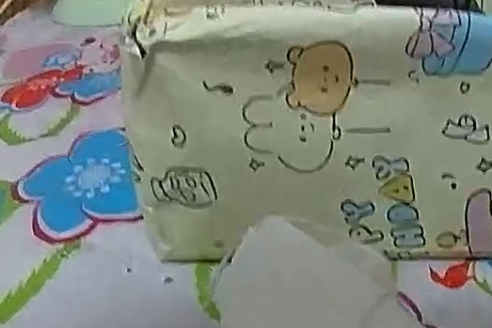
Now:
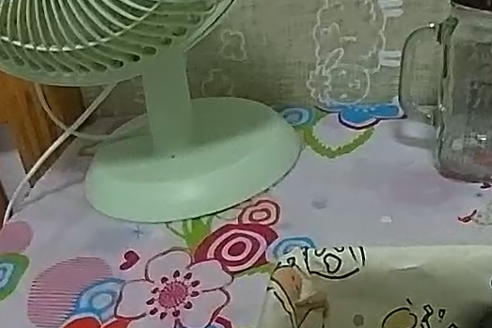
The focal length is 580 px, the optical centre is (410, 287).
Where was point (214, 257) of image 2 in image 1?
hidden
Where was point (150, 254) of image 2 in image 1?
[105, 37]
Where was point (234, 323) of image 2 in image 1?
hidden
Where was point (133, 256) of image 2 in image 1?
[91, 39]
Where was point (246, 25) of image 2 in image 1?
out of view
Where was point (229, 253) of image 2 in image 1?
hidden
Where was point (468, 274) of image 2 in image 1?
out of view
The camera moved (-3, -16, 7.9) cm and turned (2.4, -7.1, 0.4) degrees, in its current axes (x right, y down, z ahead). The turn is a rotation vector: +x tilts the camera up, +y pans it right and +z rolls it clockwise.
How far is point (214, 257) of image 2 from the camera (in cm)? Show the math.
Same point in image 1: hidden, so can't triangulate
Estimated depth: about 33.8 cm
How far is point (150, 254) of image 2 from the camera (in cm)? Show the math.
Same point in image 1: (105, 37)
Lens distortion: too large to triangulate
Estimated depth: about 33.9 cm
